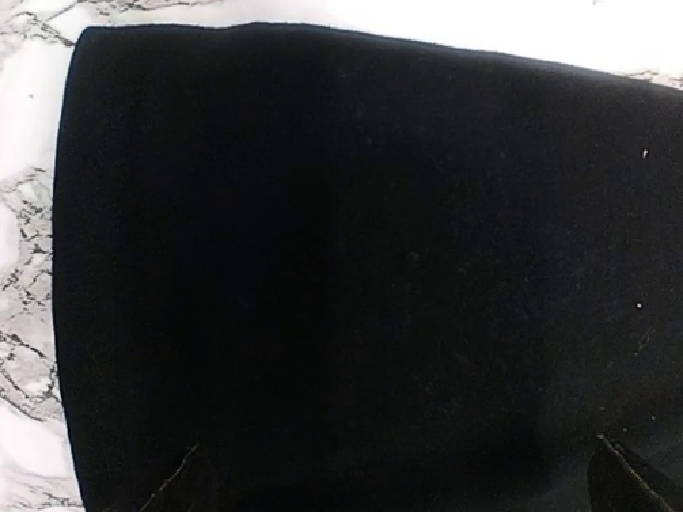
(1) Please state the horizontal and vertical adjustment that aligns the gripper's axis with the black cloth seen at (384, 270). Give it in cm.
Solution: 0.4 left / 3.3 up
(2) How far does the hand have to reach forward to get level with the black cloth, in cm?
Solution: 3.7
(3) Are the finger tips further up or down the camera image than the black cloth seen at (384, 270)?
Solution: down
